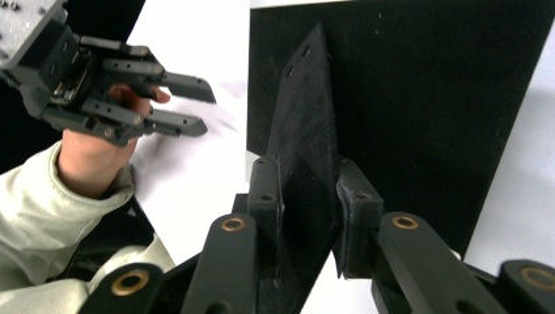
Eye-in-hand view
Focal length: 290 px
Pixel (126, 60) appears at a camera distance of 9.0 in.
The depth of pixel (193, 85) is 8.7 in.
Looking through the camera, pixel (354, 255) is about 2.9 in away.
